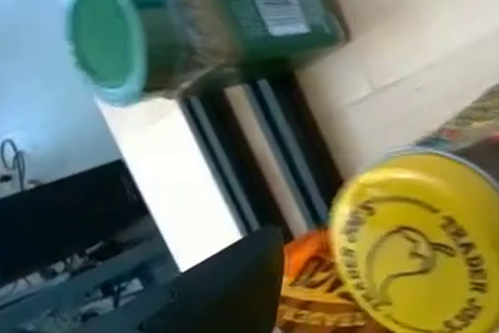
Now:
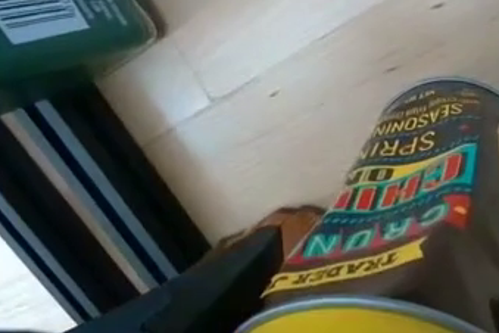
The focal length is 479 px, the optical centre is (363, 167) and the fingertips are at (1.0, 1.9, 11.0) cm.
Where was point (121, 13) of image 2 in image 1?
[326, 24]
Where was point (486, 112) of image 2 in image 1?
out of view
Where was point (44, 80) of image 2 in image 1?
[267, 65]
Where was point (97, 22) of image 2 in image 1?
[313, 28]
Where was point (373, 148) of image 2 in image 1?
[465, 112]
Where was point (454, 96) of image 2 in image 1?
out of view
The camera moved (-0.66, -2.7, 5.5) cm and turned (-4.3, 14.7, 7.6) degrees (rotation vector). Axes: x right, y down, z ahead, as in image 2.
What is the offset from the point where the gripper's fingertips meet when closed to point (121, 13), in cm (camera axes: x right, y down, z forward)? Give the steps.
In image 1: (326, 24)
Lens distortion: small
Corrected for the turn = (326, 24) rotated by (4.3, -14.7, -7.6) degrees = (171, -11)
Disparity in x = 171 − 121 = 50 px
Pixels from centre = 171 − 363 = -192 px
Depth = (focal length × move right − pixels from centre × move ahead) ÷ disparity = (479 × (-0.66) − (-192) × 5.5) ÷ 50 = (-316.14 − (-1056)) ÷ 50 = 739.86 ÷ 50 = 14.8 cm
Right of the camera = (x − centre x) × depth ÷ focal length = (121 − 363) × 14.8 ÷ 479 = -7.5 cm
Down from the camera = (y − centre y) × depth ÷ focal length = (13 − 167) × 14.8 ÷ 479 = -4.8 cm
Offset = (right, down, depth) − fingertips = (-7.5, -4.8, 14.8) − (1.0, 1.9, 11.0) = (-8.5, -6.7, 3.8) cm
Would the fingertips close on that exact spot? no
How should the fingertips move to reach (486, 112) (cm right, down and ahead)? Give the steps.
In image 1: out of view, so can't triangulate
Estimated depth ≈ 12.2 cm
Right of the camera = (x − centre x) × depth ÷ focal length = (486 − 363) × 12.2 ÷ 479 = 3.1 cm
Down from the camera = (y − centre y) × depth ÷ focal length = (112 − 167) × 12.2 ÷ 479 = -1.4 cm
Offset = (right, down, depth) − fingertips = (3.1, -1.4, 12.2) − (1.0, 1.9, 11.0) = (2.1, -3.3, 1.2) cm
Would the fingertips close on that exact spot? no
